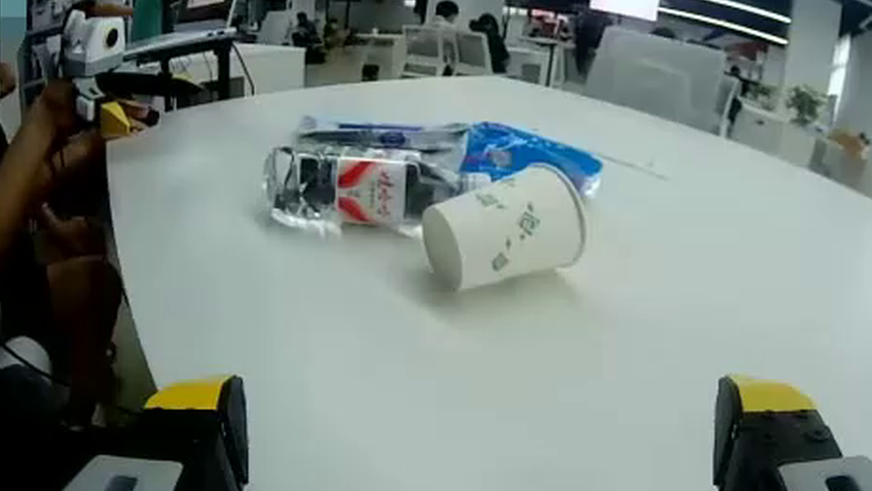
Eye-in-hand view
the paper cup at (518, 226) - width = 5.6cm
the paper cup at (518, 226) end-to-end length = 10.0cm
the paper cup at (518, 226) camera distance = 22.7cm
